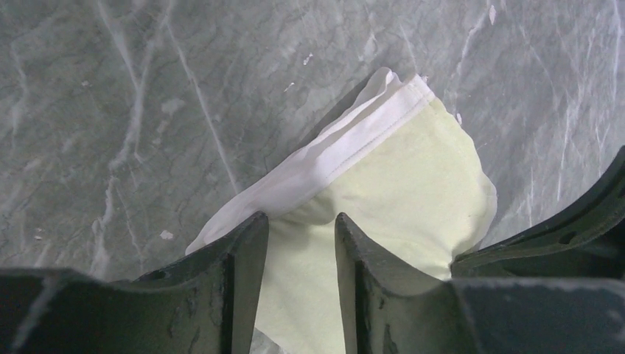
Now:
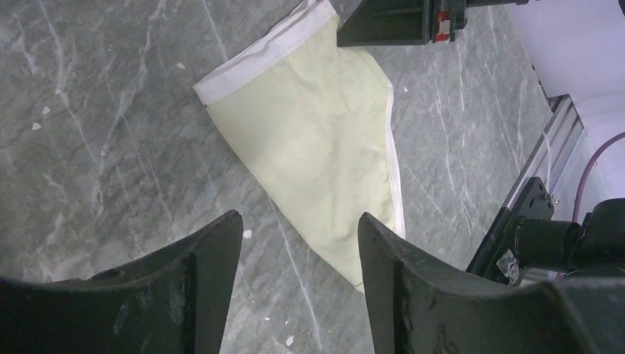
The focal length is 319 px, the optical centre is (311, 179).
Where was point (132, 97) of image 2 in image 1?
hidden
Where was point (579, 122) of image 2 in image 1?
out of view
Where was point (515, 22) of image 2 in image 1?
out of view
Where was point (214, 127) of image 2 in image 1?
hidden
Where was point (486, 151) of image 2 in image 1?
hidden
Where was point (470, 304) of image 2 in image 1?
on the gripper
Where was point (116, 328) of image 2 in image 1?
on the gripper
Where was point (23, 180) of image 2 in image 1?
out of view
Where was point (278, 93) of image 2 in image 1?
[321, 247]
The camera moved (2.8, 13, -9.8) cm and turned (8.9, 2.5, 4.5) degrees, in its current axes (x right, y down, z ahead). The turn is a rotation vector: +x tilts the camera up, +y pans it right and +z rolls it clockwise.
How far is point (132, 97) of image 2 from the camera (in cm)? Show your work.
Same point in image 1: hidden, so can't triangulate
Depth ≈ 20.9 cm
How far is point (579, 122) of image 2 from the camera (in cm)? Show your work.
Same point in image 1: out of view, so can't triangulate
Depth ≈ 54.7 cm
